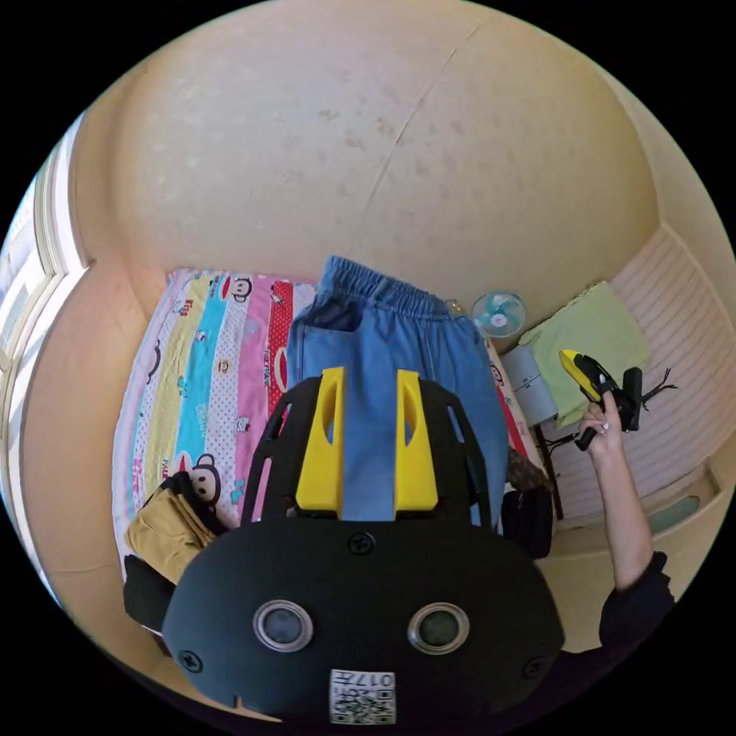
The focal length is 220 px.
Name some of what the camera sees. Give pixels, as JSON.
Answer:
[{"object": "light blue jeans", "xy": [399, 359]}, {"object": "striped cartoon bedsheet", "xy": [208, 368]}, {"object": "mustard garment", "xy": [165, 530]}, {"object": "green cloth", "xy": [594, 336]}]

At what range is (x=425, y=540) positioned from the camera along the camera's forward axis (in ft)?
0.152

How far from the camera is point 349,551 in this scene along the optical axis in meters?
0.044

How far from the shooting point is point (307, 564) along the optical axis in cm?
4.0
